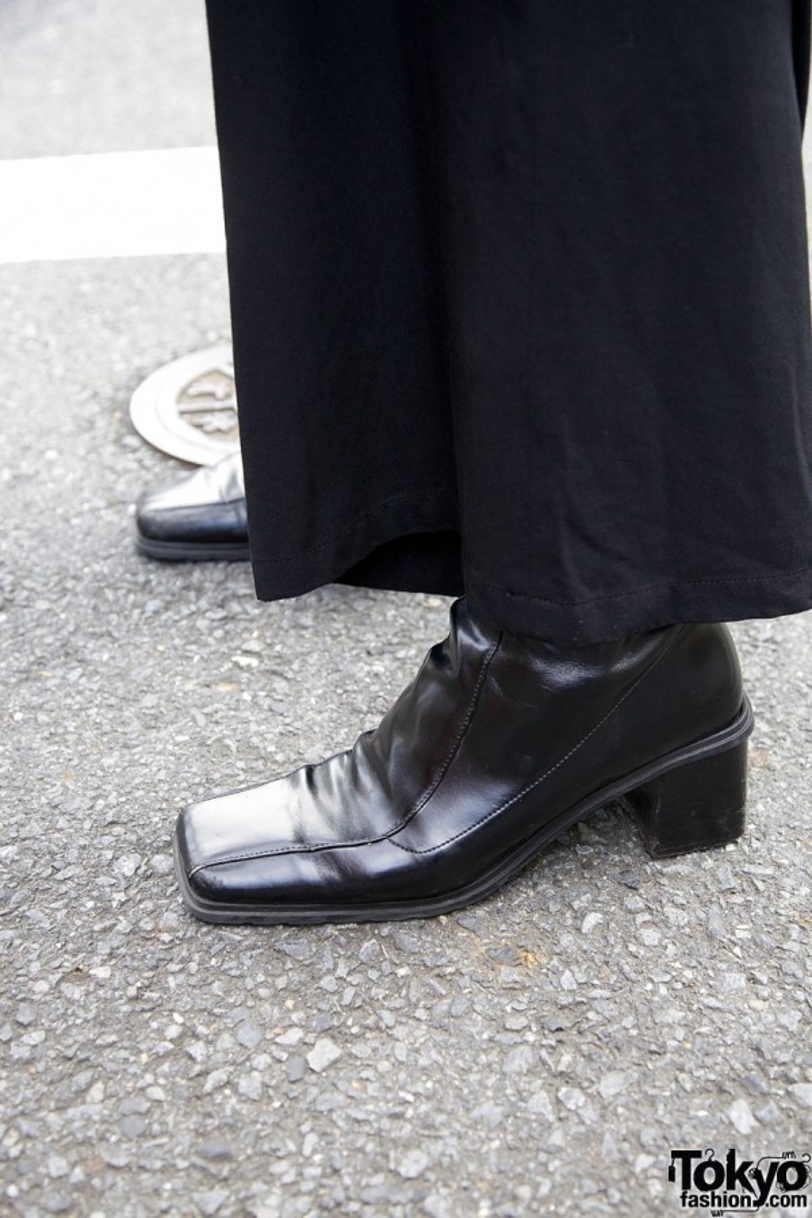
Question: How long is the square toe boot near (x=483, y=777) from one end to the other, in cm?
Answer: Roughly 26.3 centimeters.

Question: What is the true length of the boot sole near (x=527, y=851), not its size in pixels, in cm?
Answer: Roughly 25.4 centimeters.

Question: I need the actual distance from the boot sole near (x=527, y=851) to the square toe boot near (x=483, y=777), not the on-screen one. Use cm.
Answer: Roughly 4.9 centimeters.

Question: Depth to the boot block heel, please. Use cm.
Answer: Roughly 86.5 centimeters.

